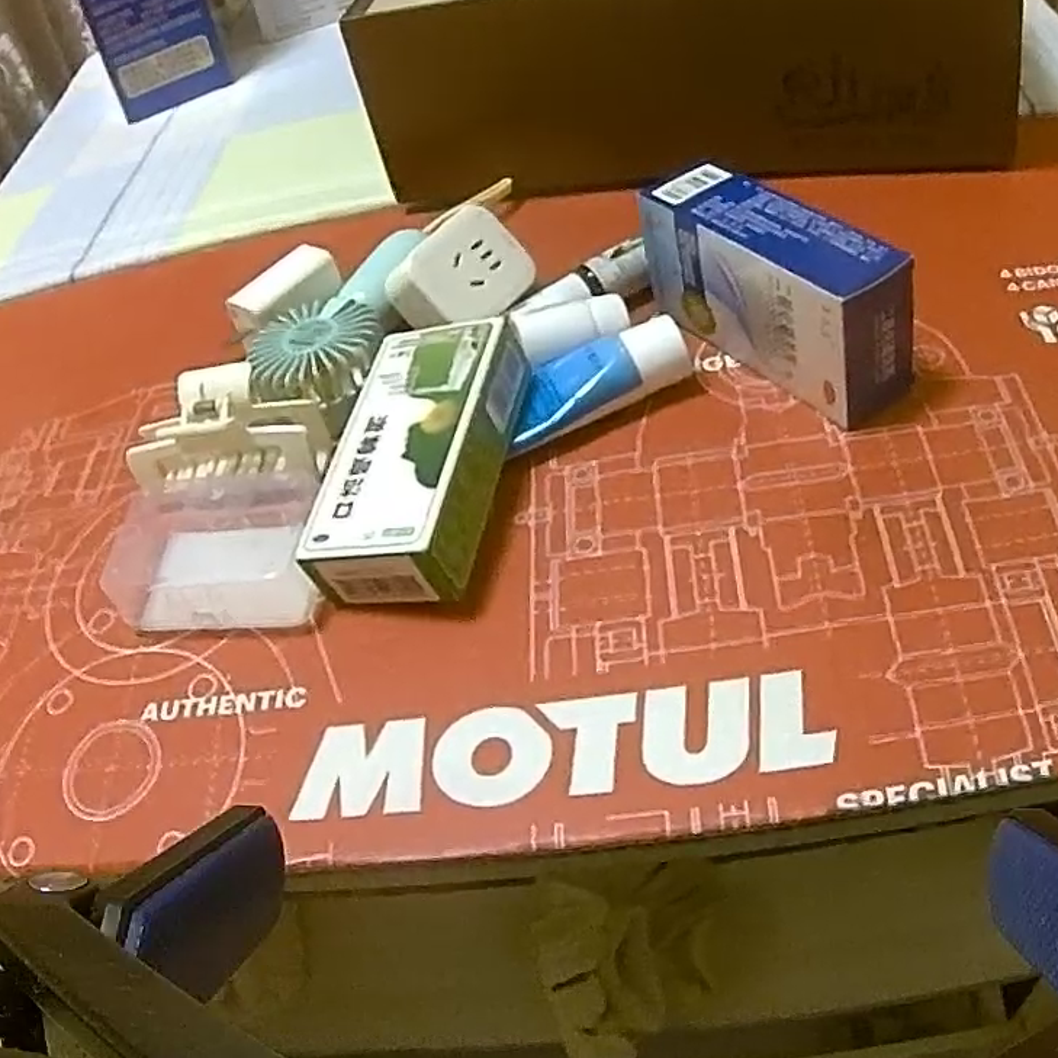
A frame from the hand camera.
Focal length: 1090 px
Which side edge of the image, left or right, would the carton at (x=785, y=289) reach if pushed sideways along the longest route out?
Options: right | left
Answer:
left
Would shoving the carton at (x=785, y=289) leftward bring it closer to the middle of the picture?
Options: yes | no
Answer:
yes
